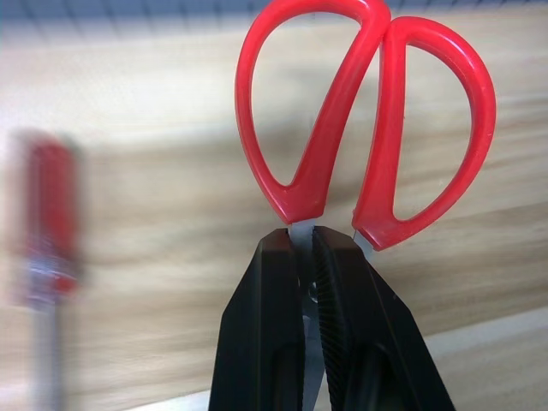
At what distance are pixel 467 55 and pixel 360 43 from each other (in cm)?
3.1

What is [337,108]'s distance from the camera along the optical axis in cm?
9.1

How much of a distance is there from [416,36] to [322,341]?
3.41 inches

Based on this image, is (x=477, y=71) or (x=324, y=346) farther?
(x=477, y=71)

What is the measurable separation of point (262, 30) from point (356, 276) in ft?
0.25

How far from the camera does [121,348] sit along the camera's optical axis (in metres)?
0.14

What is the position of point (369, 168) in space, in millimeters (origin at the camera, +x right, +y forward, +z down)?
(26, 95, -11)

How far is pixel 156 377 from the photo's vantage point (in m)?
0.14

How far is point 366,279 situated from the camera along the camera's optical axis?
0.229ft

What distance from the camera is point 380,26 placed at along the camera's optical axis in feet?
0.30

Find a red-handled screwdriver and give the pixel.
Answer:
[48, 231]

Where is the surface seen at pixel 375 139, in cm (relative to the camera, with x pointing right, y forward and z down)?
(2.8, 9.4, -1.9)

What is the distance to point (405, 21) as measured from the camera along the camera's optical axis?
9.4cm

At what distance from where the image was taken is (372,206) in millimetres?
94

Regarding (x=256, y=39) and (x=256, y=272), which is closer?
(x=256, y=272)

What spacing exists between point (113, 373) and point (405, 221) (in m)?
0.13

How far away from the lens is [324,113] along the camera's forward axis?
0.09m
